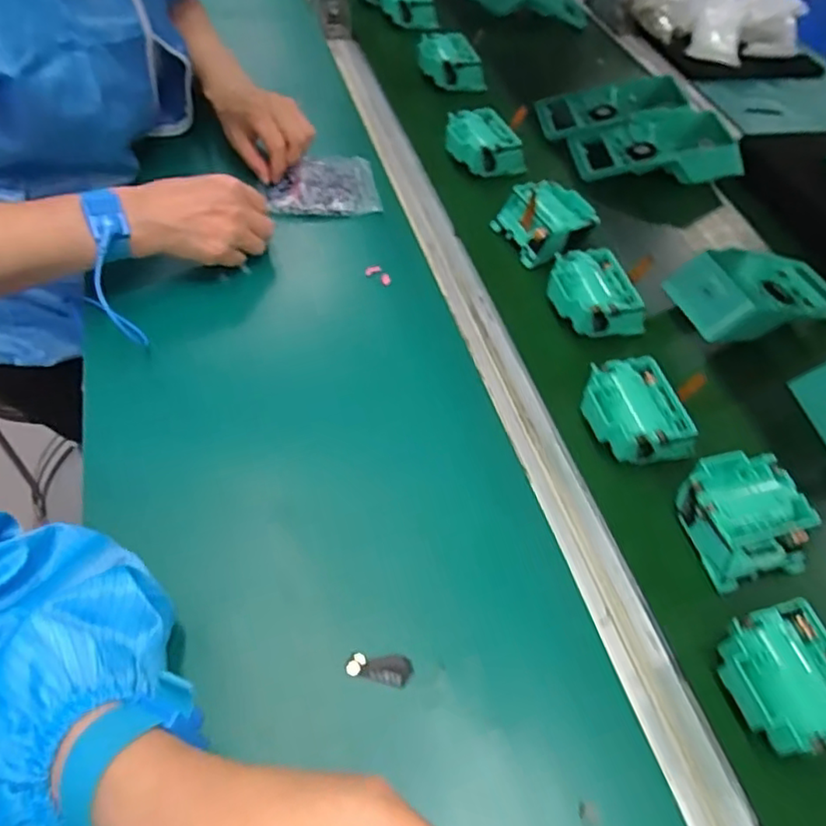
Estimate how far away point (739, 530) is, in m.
0.417
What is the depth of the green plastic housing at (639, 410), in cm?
47.9
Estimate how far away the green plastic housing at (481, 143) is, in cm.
70.1
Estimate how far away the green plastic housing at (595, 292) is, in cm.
56.0
